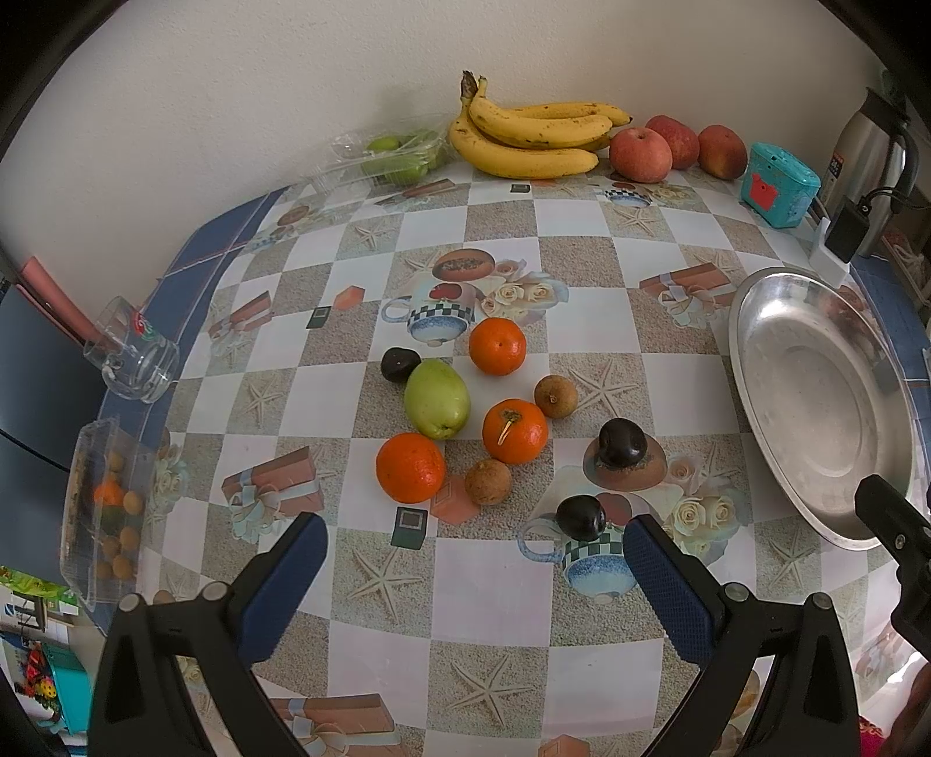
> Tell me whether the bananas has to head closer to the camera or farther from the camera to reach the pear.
Closer.
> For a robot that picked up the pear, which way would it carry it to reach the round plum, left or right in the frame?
Right.
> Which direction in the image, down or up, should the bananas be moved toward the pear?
Down.
